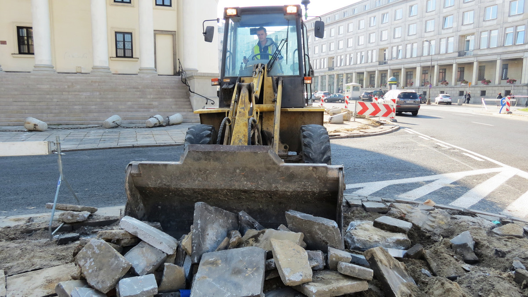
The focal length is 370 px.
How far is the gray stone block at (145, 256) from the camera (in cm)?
306.4
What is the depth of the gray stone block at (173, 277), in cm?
290.0
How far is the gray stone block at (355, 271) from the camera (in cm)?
282.8
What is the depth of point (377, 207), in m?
5.027
